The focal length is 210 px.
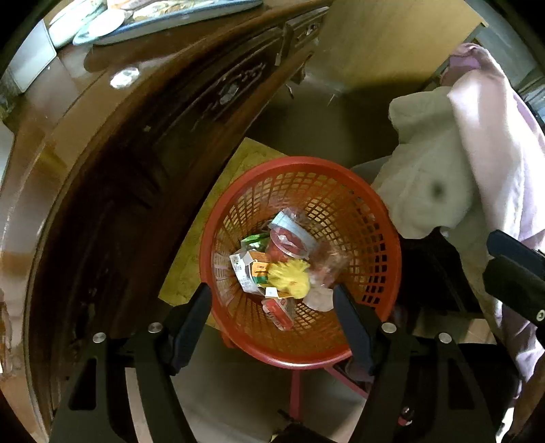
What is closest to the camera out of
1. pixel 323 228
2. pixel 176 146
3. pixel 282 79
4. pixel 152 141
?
pixel 152 141

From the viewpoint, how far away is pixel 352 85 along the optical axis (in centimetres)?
63.6

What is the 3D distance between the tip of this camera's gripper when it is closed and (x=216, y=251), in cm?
8.2

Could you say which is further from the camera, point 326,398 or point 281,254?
point 326,398

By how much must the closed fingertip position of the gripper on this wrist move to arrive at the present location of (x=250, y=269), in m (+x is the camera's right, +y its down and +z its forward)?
(-0.029, 0.012, 0.130)

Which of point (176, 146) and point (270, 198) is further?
point (270, 198)

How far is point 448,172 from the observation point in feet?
0.414

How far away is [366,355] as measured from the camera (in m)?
0.066

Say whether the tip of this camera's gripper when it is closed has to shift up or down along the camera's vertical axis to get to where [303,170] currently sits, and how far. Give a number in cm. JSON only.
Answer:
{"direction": "up", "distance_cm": 10.0}

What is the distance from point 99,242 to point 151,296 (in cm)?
20.9

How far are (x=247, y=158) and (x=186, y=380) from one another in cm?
59.4

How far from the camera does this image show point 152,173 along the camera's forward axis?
192 mm

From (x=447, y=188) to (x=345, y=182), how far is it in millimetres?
115

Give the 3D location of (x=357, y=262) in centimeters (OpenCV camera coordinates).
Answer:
(11.4, 4.1, 26.8)

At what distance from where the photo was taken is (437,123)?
0.157 m

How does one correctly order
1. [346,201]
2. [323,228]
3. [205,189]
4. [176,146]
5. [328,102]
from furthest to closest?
[328,102] → [205,189] → [323,228] → [346,201] → [176,146]

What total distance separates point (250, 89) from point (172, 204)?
240 mm

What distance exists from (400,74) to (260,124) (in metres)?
0.554

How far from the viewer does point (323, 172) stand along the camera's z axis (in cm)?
21.7

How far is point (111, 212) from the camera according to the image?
0.152m

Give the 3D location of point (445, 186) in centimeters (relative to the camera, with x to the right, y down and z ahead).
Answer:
(14.4, -3.8, 13.0)

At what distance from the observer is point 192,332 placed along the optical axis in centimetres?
8.0

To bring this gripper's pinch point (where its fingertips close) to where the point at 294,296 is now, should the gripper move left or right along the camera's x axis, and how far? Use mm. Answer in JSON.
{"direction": "right", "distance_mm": 26}

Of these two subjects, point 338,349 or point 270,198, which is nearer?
point 338,349

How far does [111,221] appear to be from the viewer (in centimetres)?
15.8

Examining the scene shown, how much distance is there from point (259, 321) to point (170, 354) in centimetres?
19.0

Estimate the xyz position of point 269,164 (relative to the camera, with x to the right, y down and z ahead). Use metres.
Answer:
(-0.004, -0.067, 0.198)
